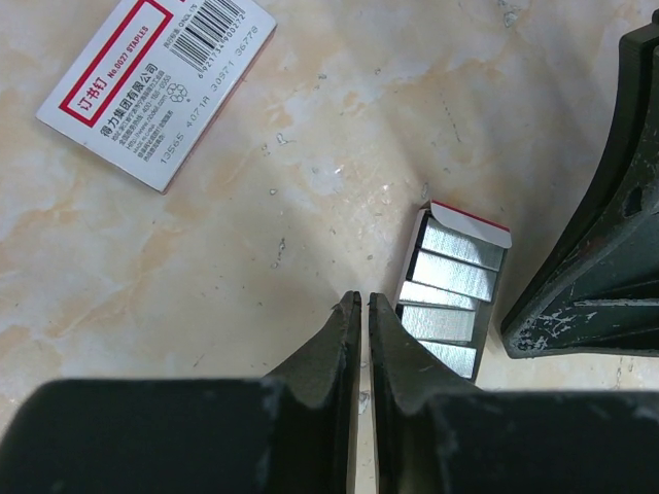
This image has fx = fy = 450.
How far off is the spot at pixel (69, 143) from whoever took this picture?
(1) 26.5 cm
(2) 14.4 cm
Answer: 2
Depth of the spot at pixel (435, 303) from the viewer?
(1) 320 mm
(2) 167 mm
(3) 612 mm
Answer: 2
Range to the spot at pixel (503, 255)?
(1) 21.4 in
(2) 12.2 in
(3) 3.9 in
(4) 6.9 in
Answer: 4
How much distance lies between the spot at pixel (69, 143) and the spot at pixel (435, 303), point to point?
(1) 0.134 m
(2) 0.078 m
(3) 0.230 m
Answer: 1
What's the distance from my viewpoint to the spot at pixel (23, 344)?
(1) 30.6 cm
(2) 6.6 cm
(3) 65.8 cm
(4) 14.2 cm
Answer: 4
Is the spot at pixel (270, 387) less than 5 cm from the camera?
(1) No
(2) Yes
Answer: 2
